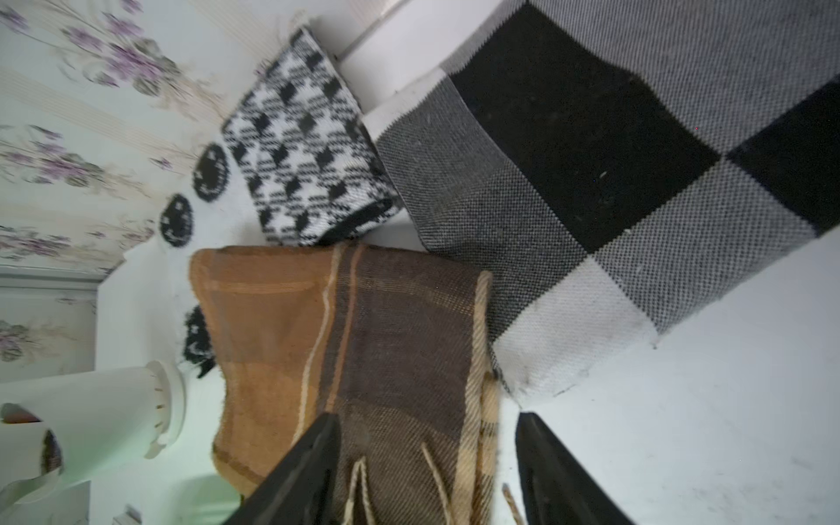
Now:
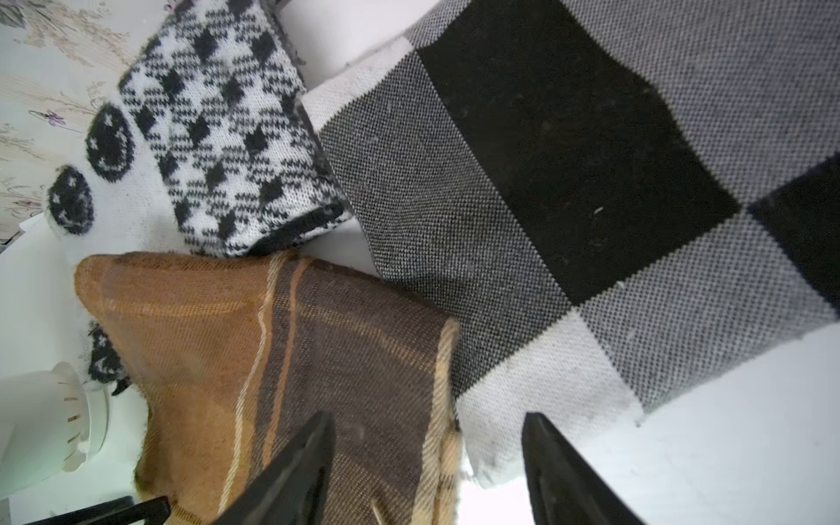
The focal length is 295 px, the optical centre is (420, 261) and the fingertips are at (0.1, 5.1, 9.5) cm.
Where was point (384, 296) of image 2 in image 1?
[429, 260]
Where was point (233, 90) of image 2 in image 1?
[308, 122]
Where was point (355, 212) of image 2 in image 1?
[404, 201]
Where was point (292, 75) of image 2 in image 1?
[353, 105]
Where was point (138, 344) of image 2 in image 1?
[228, 322]
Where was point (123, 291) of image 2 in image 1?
[224, 273]
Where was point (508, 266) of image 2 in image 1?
[531, 229]
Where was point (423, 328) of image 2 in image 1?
[462, 279]
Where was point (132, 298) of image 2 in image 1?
[230, 279]
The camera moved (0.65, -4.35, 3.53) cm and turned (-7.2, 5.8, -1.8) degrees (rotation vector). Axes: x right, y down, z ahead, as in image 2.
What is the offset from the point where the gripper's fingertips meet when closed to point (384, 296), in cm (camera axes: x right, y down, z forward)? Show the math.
Same point in image 1: (429, 260)
Lens distortion: small
Corrected for the turn = (429, 260) rotated by (7.2, -5.8, 1.8) degrees = (400, 222)
Parallax in y = 222 - 296 = -74 px
Pixels from centre = 222 - 261 = -39 px
Depth = (focal length * move down - pixels from centre * move ahead) / parallax = (295 * (-4.35) - (-39) * 3.53) / (-74) = (-1283.25 - (-137.67)) / (-74) = -1145.58 / (-74) = 15.5 cm
Right of the camera = (x - centre x) * depth / focal length = (384 - 420) * 15.5 / 295 = -1.9 cm
Down from the camera = (y - centre y) * depth / focal length = (296 - 261) * 15.5 / 295 = 1.8 cm
From the fingertips = (right, down, depth) - fingertips = (-1.9, 1.8, 15.5) - (0.1, 5.1, 9.5) = (-2.0, -3.3, 6.0) cm
Would closing now pinch that exact spot? no
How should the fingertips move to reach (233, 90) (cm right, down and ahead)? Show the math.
Same point in image 1: (308, 122)
Lens distortion: small
Corrected for the turn = (308, 122) rotated by (7.2, -5.8, 1.8) degrees = (268, 61)
Parallax in x = 268 - 233 = 35 px
Pixels from centre = 268 - 420 = -152 px
Depth = (focal length * move right - pixels from centre * move ahead) / parallax = (295 * 0.65 - (-152) * 3.53) / 35 = (191.75 - (-536.56)) / 35 = 728.31 / 35 = 20.8 cm
Right of the camera ≈ -13.2 cm
Down from the camera ≈ -11.3 cm
From the fingertips = (right, down, depth) - fingertips = (-13.2, -11.3, 20.8) - (0.1, 5.1, 9.5) = (-13.3, -16.4, 11.3) cm
Would closing now pinch that exact spot? no
